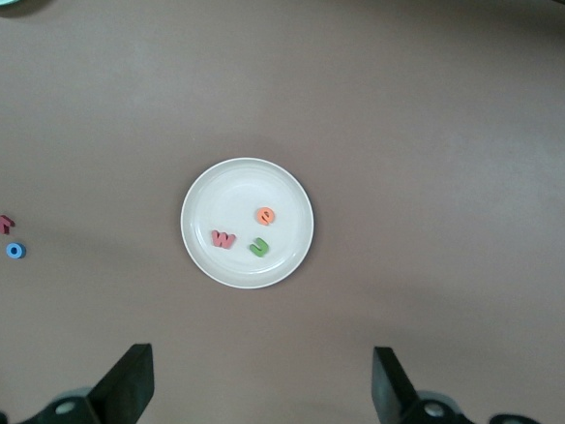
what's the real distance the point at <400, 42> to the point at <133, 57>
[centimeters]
39.3
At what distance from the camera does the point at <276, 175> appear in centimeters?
56.3
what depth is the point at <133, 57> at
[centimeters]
56.2
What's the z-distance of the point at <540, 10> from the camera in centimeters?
53.1
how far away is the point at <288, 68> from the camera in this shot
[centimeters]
55.5
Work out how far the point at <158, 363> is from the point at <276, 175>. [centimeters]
37.2
